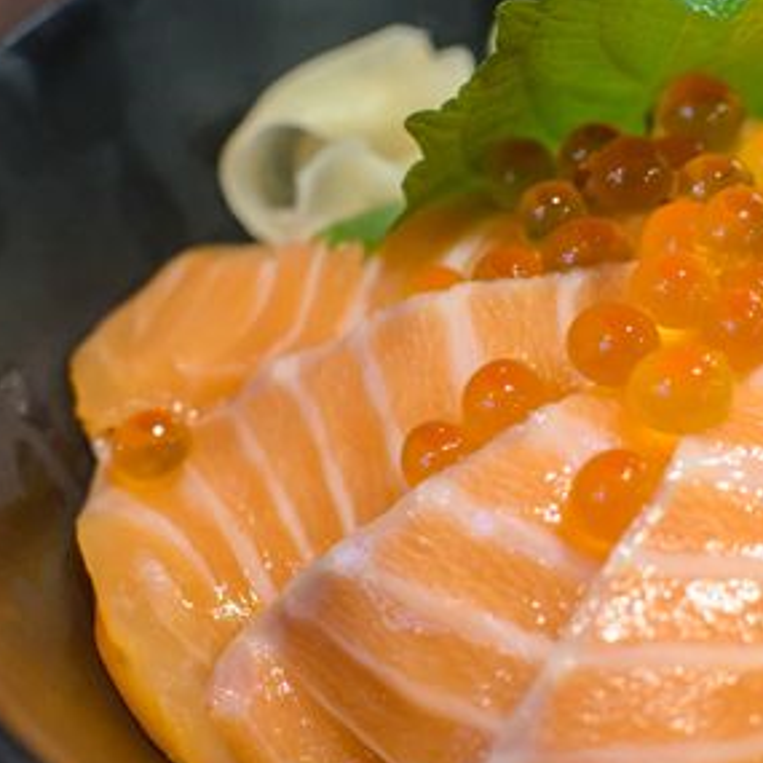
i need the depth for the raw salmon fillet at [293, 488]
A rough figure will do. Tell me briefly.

The depth is 0.18 metres.

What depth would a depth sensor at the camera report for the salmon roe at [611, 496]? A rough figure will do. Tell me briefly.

Roughly 0.16 metres from the viewpoint.

